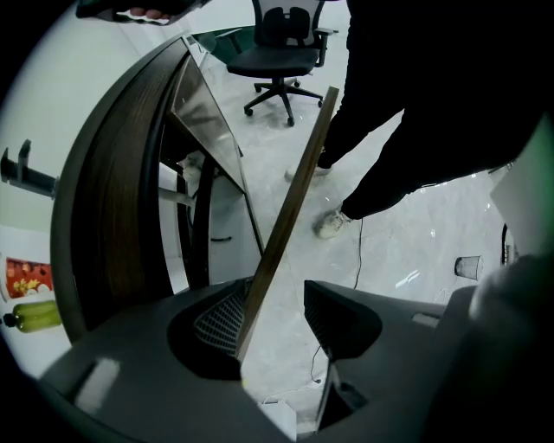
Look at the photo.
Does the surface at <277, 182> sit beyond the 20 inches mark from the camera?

yes

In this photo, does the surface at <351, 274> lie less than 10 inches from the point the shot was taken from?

no

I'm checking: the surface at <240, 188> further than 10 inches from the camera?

yes

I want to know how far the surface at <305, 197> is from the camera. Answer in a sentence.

From the lens, the surface at <305, 197> is about 29.7 inches away.

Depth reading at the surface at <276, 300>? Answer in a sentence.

Measured from the camera, the surface at <276, 300> is 26.9 inches away.

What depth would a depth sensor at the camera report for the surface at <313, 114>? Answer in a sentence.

Looking through the camera, the surface at <313, 114> is about 33.7 inches away.

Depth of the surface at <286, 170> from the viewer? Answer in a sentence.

The scene depth at the surface at <286, 170> is 31.1 inches.

